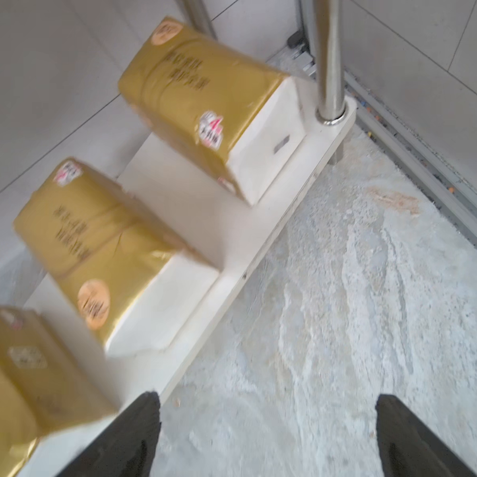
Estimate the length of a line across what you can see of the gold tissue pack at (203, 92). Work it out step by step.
Physical size ~ 16.1 cm
Edge pixels: (141, 47), (290, 155)
Size in pixels = sqrt((290 - 141)**2 + (155 - 47)**2) = 184 px
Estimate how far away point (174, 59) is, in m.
0.22
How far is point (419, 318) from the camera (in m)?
0.26
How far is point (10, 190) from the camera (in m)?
0.37
